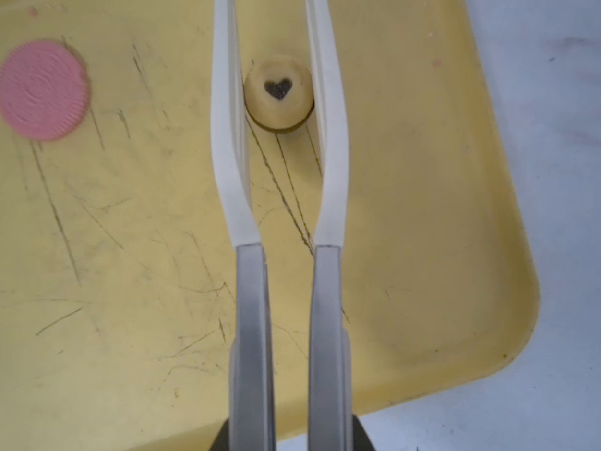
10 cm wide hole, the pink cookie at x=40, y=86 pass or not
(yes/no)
Yes

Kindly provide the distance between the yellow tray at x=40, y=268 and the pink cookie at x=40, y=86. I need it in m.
Straight line: 0.078 m.

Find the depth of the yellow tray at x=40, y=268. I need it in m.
0.150 m or so.

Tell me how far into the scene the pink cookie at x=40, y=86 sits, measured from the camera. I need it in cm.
It's 14.8 cm away.

